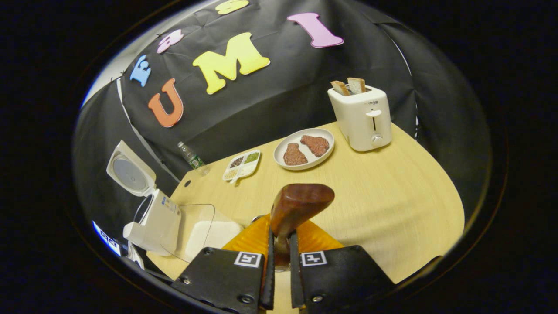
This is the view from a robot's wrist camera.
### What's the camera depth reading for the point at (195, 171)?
77.1 centimeters

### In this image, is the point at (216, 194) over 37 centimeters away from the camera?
yep

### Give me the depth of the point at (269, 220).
12.2 centimeters

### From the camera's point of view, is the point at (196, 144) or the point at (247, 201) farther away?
the point at (196, 144)

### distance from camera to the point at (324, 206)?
6.8 centimeters

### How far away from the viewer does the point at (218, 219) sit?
33.9 centimeters

